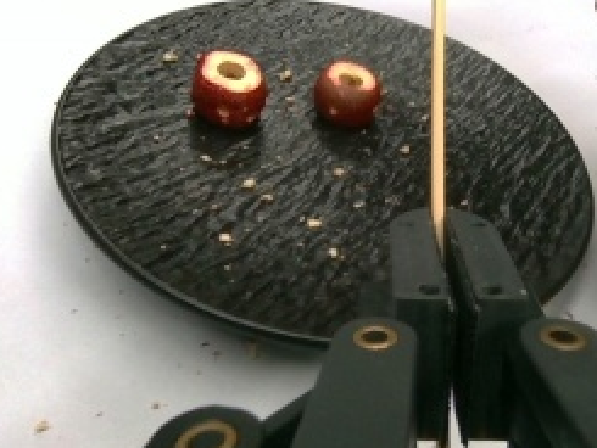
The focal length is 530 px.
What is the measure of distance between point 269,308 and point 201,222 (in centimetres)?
4.4

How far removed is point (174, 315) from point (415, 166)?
0.113 metres

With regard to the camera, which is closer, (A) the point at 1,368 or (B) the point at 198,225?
(A) the point at 1,368

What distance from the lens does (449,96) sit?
0.255 meters

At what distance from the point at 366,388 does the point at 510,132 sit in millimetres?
205

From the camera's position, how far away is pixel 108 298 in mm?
175

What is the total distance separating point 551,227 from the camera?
0.190 metres

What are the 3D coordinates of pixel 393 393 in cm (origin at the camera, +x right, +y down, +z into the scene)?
(1.1, 2.0, 6.0)

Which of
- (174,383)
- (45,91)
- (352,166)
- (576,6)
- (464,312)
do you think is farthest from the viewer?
(576,6)

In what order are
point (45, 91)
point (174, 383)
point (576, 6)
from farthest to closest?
point (576, 6), point (45, 91), point (174, 383)

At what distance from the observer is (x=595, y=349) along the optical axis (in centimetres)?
6.2

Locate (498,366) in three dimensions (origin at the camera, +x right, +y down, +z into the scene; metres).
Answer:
(0.029, 0.021, 0.074)

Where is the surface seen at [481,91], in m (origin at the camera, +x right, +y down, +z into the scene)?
(0.091, -0.067, 0.254)

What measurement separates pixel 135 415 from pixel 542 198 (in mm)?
164

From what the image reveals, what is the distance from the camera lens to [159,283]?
0.152 m

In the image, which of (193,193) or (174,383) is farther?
(193,193)

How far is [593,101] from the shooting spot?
29.7 cm

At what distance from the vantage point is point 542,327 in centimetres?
6.8

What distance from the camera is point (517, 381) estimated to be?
6.8cm

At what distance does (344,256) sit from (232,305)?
0.046 meters

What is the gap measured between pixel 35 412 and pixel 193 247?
0.059 m

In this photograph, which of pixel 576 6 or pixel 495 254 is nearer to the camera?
pixel 495 254

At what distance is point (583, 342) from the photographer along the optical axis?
64mm
